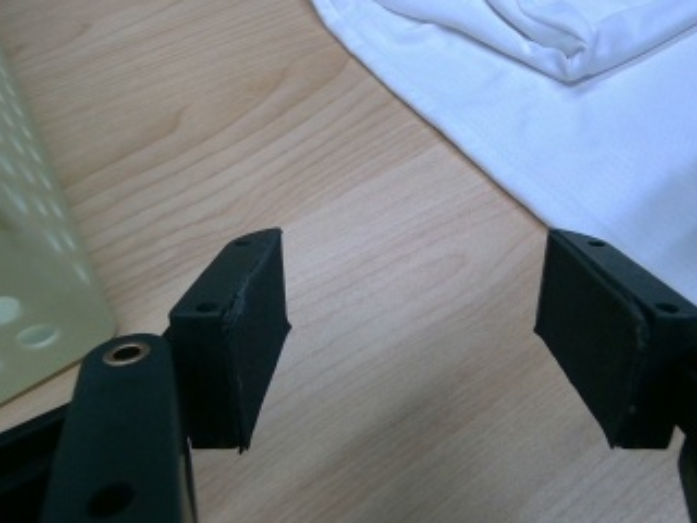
Prompt: Find the depth of the spot at pixel 1,310.
Response: About 117 millimetres

Prompt: Depth of the spot at pixel 188,338 from the viewer?
Response: About 77 millimetres

Prompt: Which is nearer to us in this shot, the spot at pixel 221,136 or the spot at pixel 549,410?
Response: The spot at pixel 549,410

Prompt: Which is closer: the spot at pixel 517,136, the spot at pixel 615,319?
Response: The spot at pixel 615,319

Prompt: Looking at this photo, what's the depth of the spot at pixel 147,144?
Response: About 202 millimetres

Prompt: I want to know how far the spot at pixel 615,319 is from the spot at pixel 517,136.
Response: About 145 millimetres

Prompt: Quick check: how far is the spot at pixel 549,410 from the spot at pixel 188,338?
Response: About 102 millimetres

Prompt: Could you tell me how far apart the spot at pixel 221,136 and the spot at pixel 1,310 really are?
Response: About 111 millimetres

